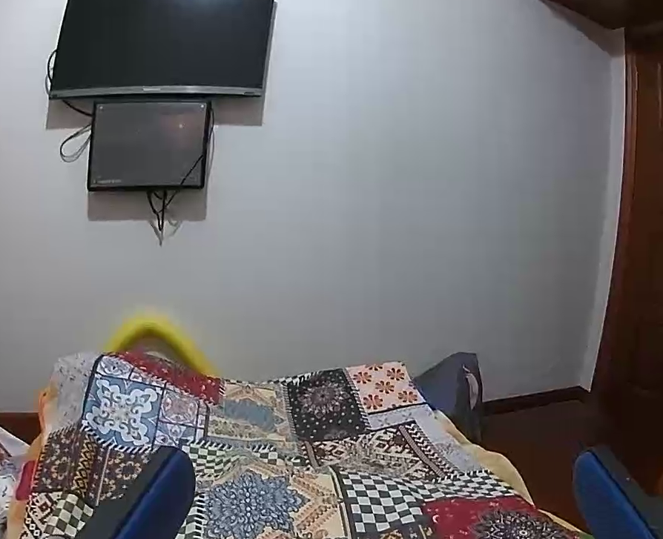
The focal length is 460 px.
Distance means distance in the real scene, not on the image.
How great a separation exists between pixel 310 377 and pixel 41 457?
60.1 centimetres

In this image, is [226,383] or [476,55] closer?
[226,383]

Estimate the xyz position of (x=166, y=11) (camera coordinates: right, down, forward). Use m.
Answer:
(-0.558, -0.853, 1.255)

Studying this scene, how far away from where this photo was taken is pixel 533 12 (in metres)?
1.700

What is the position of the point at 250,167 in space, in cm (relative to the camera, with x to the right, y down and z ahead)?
(-27.5, -34.5, 149.2)

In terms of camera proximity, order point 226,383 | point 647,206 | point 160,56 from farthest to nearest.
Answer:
point 647,206 > point 160,56 > point 226,383

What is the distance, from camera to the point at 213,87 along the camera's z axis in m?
1.352

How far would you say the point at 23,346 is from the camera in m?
1.332

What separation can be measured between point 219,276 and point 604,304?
1800 millimetres

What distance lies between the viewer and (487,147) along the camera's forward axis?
5.678 feet

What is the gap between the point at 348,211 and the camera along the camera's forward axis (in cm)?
161.0

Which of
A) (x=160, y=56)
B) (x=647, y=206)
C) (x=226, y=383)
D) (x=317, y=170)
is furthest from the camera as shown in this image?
(x=647, y=206)

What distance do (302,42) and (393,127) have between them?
45.9 cm

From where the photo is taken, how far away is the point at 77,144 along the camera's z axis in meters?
1.311

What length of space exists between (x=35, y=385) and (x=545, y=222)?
218.4 cm

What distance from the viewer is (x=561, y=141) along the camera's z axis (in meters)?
1.838

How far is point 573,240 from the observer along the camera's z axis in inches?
76.42

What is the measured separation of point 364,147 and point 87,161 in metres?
0.962

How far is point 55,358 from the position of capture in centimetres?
137.7

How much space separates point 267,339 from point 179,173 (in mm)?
648

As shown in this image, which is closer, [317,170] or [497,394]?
[317,170]

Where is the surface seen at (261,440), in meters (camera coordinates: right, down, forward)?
(-0.121, 0.277, 0.709)

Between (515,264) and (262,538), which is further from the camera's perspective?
(515,264)
